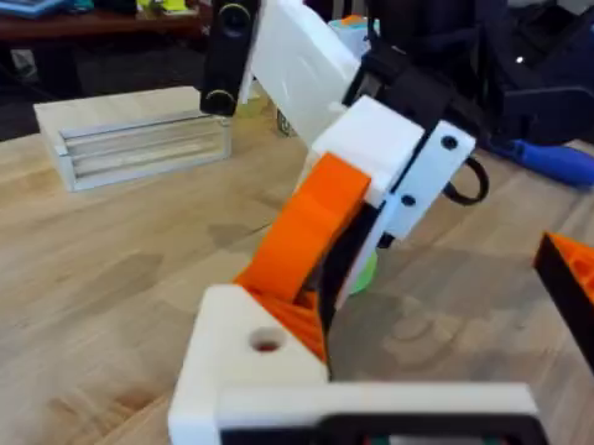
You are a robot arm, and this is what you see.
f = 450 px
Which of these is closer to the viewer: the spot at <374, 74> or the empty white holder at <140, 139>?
The spot at <374, 74>, by the look of it.
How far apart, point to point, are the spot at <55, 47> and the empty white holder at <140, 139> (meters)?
1.034m
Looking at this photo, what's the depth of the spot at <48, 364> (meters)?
The spot at <48, 364> sits about 0.319m away.
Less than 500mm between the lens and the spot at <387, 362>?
yes
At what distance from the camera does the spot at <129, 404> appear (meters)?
Somewhere near 0.299m.
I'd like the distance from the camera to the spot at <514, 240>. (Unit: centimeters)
The camera is 47.7cm from the spot at <514, 240>.
